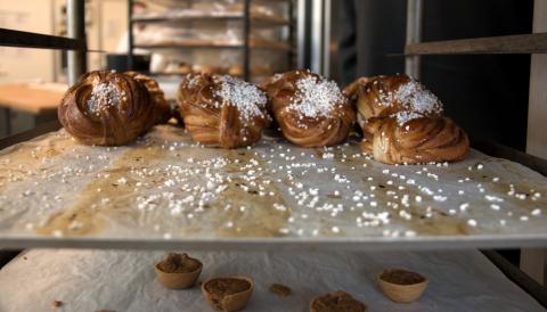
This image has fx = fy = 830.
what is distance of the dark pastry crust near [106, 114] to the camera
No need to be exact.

86cm.

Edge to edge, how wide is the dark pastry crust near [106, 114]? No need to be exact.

10cm.

